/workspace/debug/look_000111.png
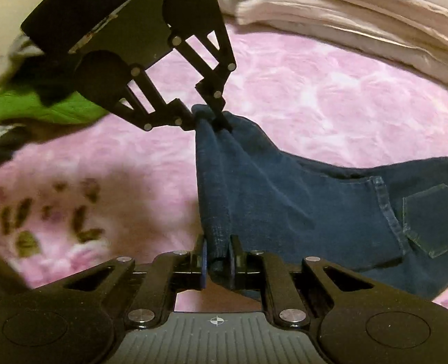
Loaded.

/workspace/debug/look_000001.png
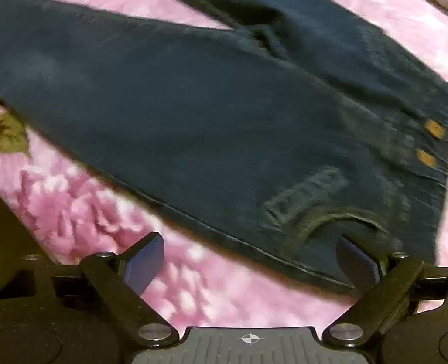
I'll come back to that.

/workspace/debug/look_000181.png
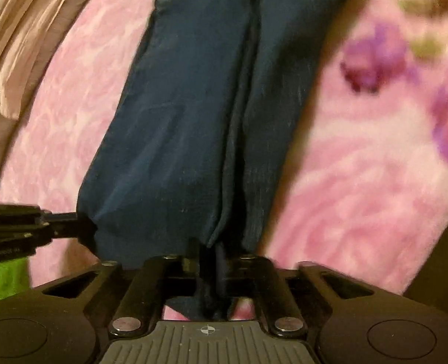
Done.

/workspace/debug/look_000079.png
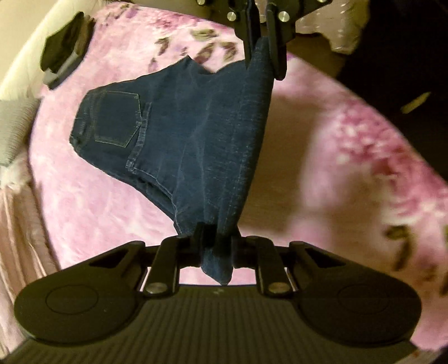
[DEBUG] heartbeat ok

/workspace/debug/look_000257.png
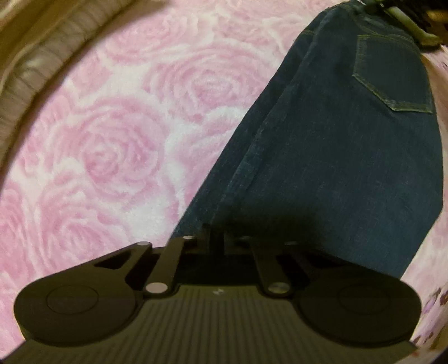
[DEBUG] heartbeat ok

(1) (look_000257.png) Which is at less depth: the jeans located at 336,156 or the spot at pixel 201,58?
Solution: The jeans located at 336,156.
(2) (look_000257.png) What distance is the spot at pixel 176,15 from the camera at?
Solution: 21.9 cm.
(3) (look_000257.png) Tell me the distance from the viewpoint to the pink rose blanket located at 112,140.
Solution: 17.9 cm.
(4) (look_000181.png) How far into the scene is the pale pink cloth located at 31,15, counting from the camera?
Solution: 44.9 cm.
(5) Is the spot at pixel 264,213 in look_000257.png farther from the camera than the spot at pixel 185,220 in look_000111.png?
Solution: No.
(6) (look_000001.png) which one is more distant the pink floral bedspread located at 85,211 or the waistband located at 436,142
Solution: The waistband.
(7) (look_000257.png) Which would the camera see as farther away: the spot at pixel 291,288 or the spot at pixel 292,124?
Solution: The spot at pixel 292,124.
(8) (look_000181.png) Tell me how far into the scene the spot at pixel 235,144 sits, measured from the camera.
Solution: 15.8 cm.
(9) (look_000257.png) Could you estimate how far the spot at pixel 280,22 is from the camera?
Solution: 21.7 cm.
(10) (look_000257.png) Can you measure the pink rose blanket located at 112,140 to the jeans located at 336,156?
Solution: 20.4 cm.
